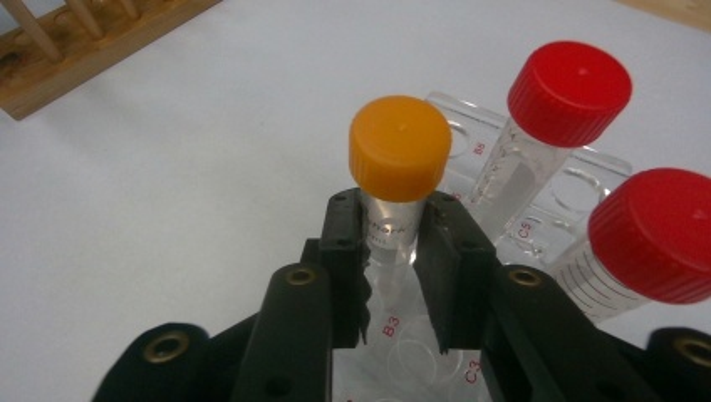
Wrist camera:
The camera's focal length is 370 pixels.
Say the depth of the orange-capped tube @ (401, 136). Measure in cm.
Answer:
Roughly 5.7 centimetres.
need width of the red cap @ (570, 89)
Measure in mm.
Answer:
The red cap @ (570, 89): about 20 millimetres.
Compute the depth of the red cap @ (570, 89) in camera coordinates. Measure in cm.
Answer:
I'd estimate 7.0 centimetres.
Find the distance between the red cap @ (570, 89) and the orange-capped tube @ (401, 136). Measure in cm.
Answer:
roughly 3.8 centimetres
